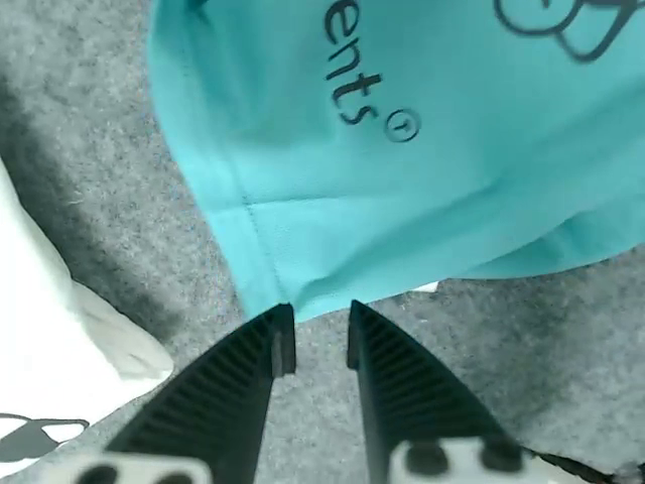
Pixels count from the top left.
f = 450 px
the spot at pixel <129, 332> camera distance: 203 millimeters
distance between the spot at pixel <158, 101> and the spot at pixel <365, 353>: 119 millimeters
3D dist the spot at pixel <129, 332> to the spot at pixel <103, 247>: 41 millimeters
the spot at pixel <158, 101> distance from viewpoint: 166 millimeters
